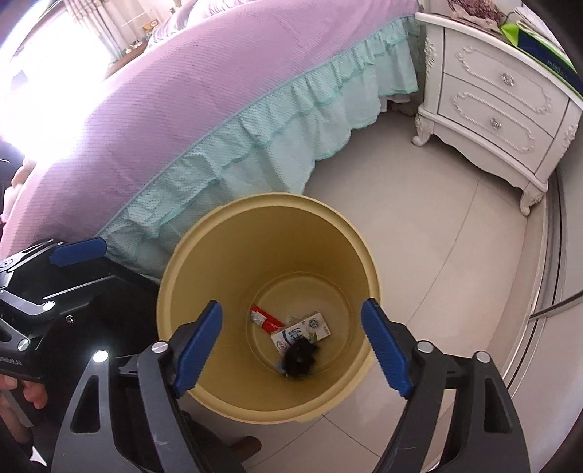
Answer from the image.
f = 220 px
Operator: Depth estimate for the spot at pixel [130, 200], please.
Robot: 25.3 centimetres.
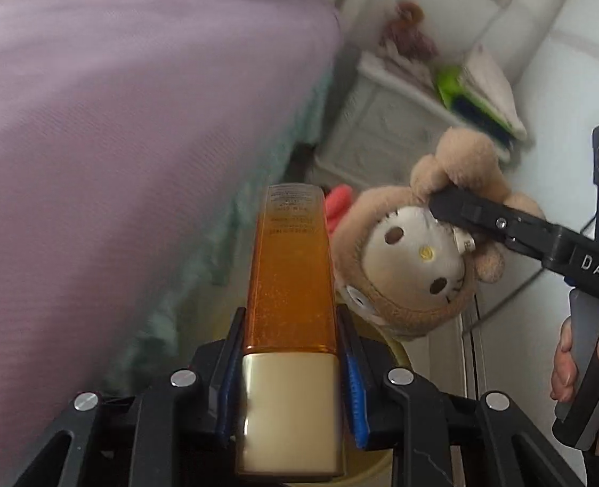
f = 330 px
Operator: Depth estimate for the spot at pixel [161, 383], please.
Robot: 7.3 centimetres.
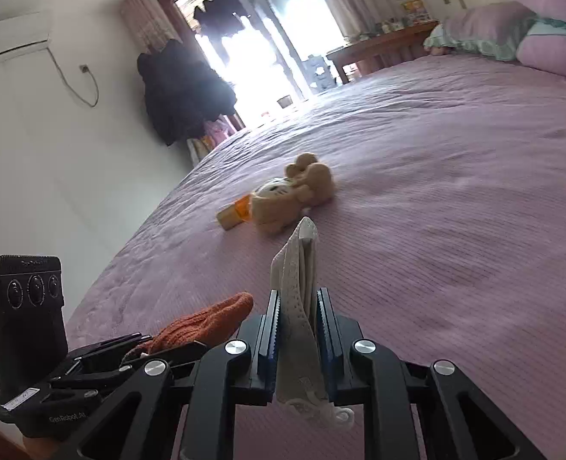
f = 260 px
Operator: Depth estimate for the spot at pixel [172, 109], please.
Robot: 196.1 centimetres.
